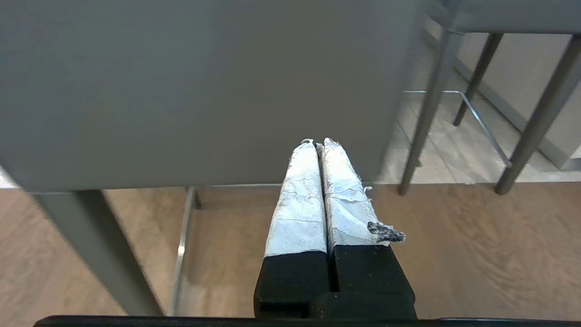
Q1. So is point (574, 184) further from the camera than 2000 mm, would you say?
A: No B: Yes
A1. A

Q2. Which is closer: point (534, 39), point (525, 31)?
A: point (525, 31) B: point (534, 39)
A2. A

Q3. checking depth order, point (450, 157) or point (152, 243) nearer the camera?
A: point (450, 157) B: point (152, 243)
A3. B

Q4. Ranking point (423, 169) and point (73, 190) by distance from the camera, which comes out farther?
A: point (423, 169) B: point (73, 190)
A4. A

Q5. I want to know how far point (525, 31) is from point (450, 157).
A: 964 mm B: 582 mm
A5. B

